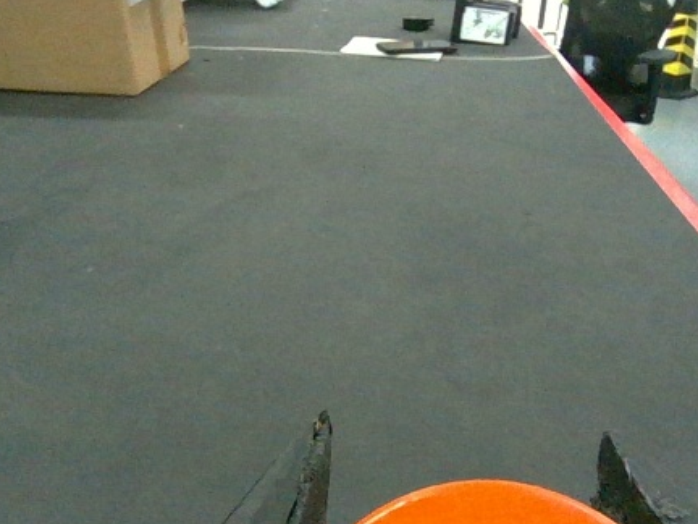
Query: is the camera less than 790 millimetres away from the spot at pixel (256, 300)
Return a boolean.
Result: true
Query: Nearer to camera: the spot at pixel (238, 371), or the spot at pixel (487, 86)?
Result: Pretty sure it's the spot at pixel (238, 371).
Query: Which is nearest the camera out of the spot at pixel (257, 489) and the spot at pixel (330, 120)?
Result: Pretty sure it's the spot at pixel (257, 489).
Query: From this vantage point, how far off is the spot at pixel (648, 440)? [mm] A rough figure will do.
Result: The depth is 430 millimetres.
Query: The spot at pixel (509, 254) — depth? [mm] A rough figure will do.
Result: Roughly 659 millimetres from the viewpoint.
